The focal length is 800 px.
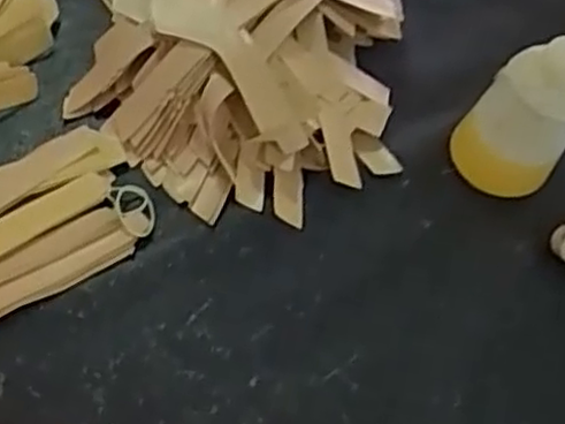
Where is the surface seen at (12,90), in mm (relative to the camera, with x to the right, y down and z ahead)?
(-189, -85, 534)

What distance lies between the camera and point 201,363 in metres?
0.485

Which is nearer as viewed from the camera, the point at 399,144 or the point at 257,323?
the point at 257,323

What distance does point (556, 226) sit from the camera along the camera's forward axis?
55.0cm

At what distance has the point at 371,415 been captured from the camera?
484mm

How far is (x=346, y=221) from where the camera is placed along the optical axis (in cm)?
54.5

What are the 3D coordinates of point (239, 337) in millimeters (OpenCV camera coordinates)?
(-28, 77, 496)

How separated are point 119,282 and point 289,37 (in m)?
0.202

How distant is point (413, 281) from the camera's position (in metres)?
0.531

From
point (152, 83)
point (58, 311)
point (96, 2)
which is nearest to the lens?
point (58, 311)

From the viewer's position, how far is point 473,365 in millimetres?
510

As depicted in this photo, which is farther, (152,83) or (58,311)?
(152,83)

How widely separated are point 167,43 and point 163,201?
0.106 metres

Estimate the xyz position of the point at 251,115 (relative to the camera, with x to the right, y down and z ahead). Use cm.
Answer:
(-2.1, -6.3, 52.3)

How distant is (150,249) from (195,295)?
1.66 inches

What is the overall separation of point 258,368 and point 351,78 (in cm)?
21.6

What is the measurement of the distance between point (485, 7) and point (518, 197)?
0.184 metres

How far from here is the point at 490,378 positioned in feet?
1.662

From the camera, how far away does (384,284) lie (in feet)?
1.733

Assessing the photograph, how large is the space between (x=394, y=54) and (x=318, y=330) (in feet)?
0.770

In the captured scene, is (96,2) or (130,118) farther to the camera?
(96,2)

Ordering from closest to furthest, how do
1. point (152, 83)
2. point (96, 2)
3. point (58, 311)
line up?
point (58, 311) → point (152, 83) → point (96, 2)

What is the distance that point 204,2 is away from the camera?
0.536 m
